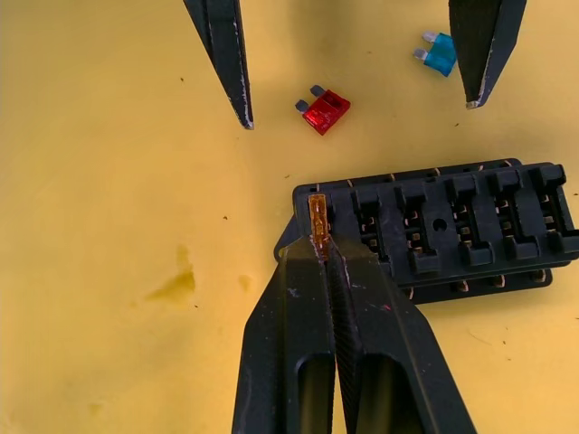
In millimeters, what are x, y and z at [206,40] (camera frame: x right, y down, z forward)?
(-24, -52, 103)

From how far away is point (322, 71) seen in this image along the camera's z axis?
6.57 inches

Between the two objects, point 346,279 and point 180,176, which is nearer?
point 346,279

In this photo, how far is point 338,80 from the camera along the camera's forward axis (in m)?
0.17

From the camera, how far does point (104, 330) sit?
5.63 inches

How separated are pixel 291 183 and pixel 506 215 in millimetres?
87

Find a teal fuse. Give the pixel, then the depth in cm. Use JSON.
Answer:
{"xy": [441, 51], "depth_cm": 16.1}

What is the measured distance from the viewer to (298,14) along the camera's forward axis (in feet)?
0.57

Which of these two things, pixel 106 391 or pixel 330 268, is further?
pixel 106 391

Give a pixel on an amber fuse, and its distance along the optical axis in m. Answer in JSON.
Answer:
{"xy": [317, 218], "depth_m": 0.113}

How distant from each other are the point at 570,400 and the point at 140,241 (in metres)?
0.19

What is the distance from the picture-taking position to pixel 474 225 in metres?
0.13

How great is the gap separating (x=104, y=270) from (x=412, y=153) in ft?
0.47

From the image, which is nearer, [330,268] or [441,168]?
[330,268]

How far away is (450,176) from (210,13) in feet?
0.34

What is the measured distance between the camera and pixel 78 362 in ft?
0.46

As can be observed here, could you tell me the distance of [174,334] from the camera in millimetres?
144

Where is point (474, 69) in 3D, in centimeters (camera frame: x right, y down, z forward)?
(6.4, -5.1, 12.0)

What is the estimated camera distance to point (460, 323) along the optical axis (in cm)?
14.5
